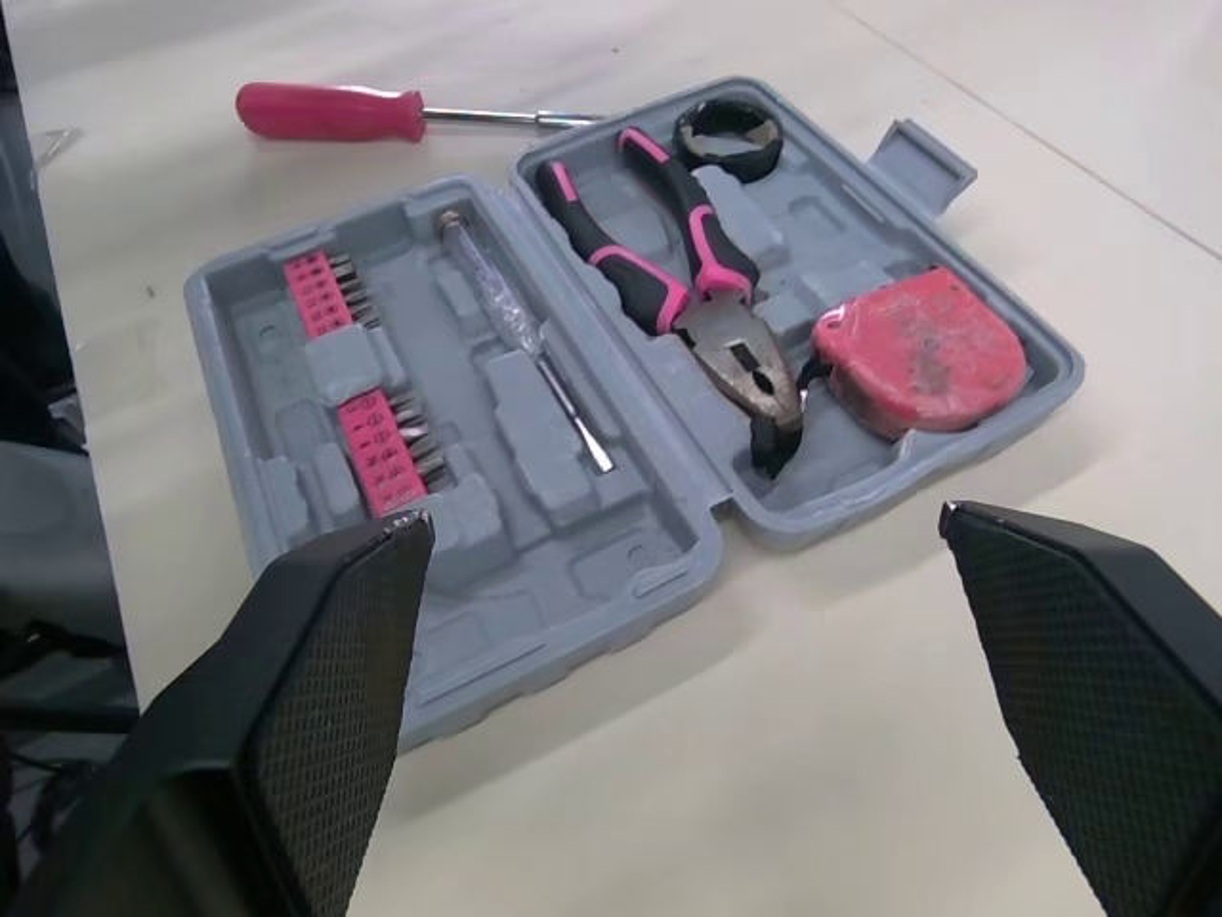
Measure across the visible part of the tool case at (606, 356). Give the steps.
Real span: about 26.6 cm
Opposite edges: (246, 541), (972, 170)
Span in pixels = sqrt((972 - 246)^2 + (541 - 170)^2) = 815 px
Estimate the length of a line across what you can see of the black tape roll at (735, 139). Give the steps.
Real span: about 4.5 cm
Opposite edges: (676, 123), (779, 151)
Span in pixels = sqrt((779 - 676)^2 + (151 - 123)^2) = 107 px
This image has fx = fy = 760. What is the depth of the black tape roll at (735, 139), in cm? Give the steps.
Distance from the camera = focal length * real span / span in pixels = 760 * 4.5 / 107 = 32.0 cm
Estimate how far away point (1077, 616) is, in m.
0.072
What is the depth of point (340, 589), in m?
0.072
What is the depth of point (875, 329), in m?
0.243
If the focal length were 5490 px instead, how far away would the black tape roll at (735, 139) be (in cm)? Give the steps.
Distance from the camera = focal length * real span / span in pixels = 5490 * 4.5 / 107 = 230.9 cm
